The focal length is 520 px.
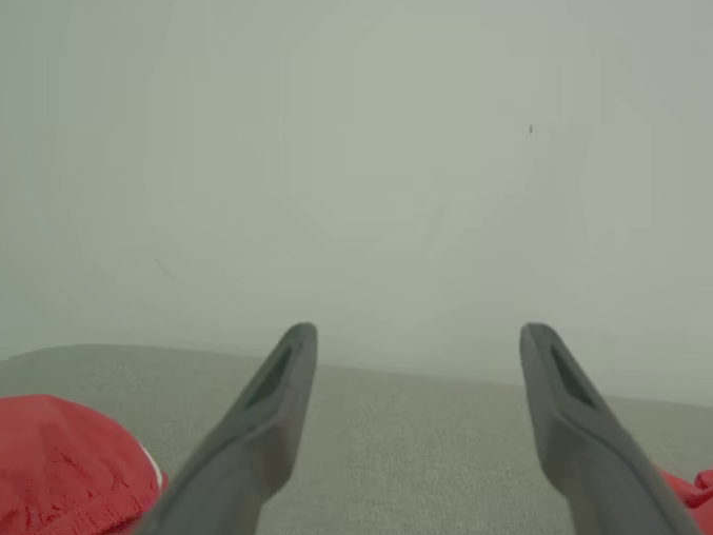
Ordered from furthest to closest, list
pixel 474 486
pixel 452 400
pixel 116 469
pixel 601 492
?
1. pixel 452 400
2. pixel 474 486
3. pixel 116 469
4. pixel 601 492

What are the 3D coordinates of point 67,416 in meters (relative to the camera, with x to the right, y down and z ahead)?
(-0.152, 0.079, 0.284)

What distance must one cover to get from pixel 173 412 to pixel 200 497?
0.355m

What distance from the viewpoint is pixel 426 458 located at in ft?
1.179

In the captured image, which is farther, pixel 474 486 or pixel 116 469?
pixel 474 486

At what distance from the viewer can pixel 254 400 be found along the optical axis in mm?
89

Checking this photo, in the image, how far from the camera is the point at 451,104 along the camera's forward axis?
0.548 m

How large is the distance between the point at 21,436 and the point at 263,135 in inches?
15.46

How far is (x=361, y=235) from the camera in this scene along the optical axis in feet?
1.974

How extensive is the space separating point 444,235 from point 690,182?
0.963 feet

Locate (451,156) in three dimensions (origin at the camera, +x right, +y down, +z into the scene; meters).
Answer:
(0.105, -0.123, 0.566)

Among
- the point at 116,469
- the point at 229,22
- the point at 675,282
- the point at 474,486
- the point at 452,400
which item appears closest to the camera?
the point at 116,469

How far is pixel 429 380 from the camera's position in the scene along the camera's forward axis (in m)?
0.466

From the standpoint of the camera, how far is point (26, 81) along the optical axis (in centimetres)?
55.8

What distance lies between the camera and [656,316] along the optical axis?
62.5cm

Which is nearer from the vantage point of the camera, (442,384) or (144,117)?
(442,384)

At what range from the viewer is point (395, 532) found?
298 mm

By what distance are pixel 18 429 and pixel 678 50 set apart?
64.6 centimetres

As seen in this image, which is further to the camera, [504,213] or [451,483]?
[504,213]

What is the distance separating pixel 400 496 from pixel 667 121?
1.621 feet

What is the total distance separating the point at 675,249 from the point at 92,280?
2.296ft

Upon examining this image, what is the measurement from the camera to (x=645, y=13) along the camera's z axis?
1.667 ft

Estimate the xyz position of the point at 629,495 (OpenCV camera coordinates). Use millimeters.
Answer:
(36, 30, 63)
